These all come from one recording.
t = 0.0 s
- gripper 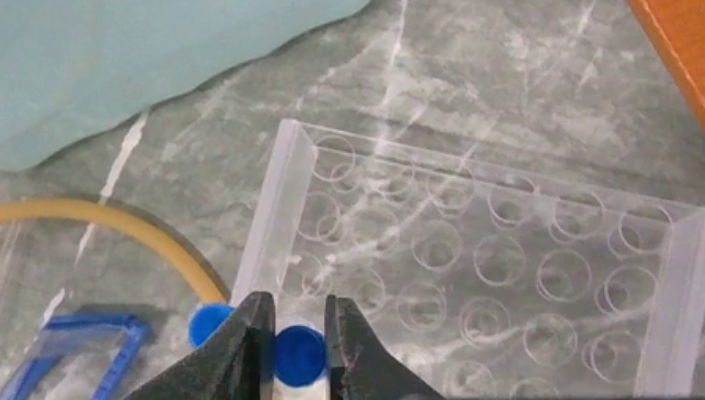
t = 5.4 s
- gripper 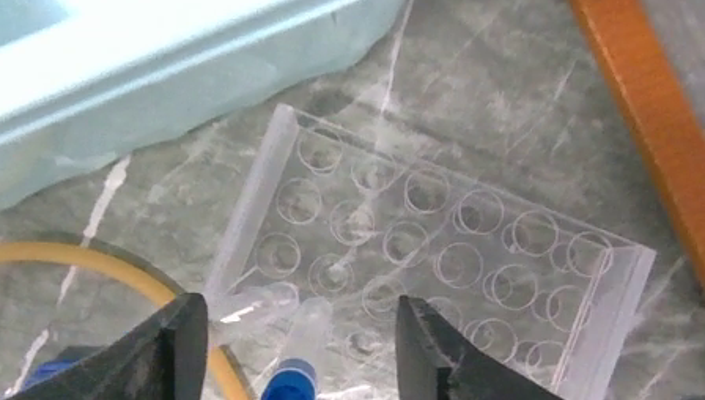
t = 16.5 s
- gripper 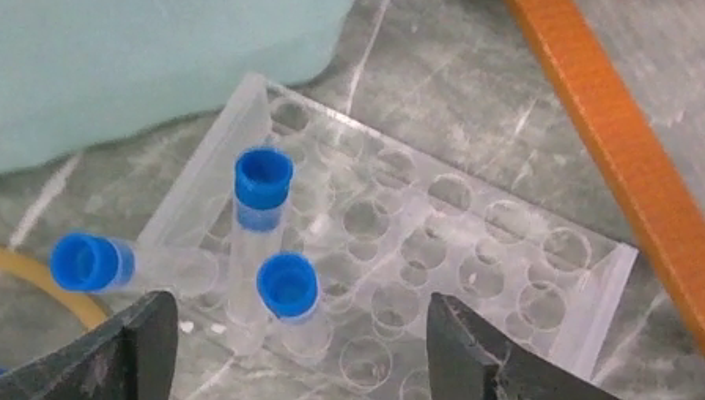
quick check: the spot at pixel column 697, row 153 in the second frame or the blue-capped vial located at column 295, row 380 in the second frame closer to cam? blue-capped vial located at column 295, row 380 in the second frame
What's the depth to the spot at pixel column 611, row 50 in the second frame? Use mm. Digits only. 241
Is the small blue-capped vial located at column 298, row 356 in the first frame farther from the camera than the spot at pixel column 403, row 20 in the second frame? nope
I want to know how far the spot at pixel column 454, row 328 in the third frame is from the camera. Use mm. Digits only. 118
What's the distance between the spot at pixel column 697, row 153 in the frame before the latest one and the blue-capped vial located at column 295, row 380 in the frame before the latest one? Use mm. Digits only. 162
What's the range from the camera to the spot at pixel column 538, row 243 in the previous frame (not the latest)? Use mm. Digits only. 257
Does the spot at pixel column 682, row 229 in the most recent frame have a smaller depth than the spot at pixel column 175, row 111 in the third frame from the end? yep
